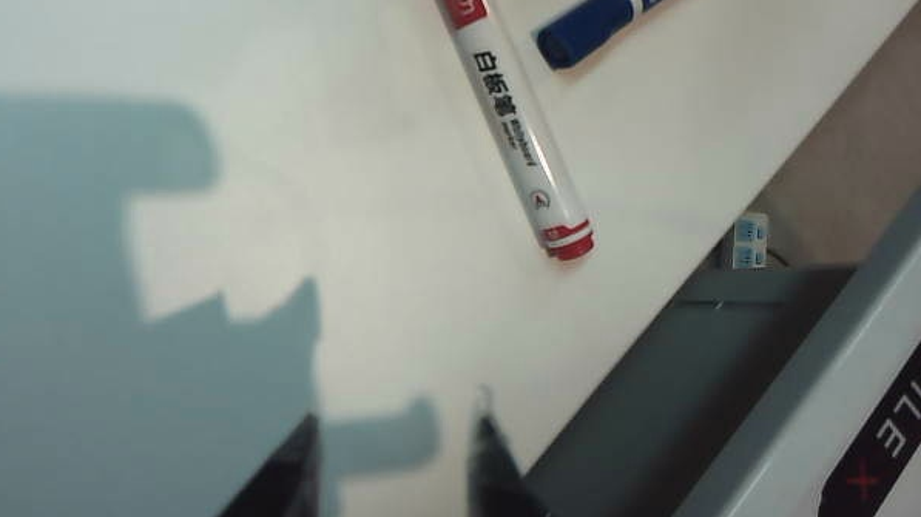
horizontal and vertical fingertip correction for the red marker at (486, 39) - 0.014 meters to the right; 0.008 meters up.
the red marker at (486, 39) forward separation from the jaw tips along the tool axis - 0.141 meters.
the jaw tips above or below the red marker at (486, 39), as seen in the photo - Below.
